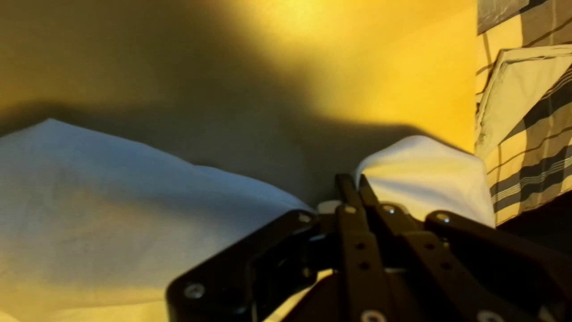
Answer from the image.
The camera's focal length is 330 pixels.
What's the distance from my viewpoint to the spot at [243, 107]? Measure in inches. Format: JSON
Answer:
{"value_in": 6.5}
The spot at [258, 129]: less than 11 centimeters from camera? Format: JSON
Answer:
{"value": false}
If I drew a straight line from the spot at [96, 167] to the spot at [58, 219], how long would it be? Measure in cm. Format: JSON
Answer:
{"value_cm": 2.9}
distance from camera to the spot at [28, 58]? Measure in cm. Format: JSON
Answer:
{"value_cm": 13.0}
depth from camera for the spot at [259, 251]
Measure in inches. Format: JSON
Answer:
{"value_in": 4.0}
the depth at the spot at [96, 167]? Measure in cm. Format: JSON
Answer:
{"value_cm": 14.5}
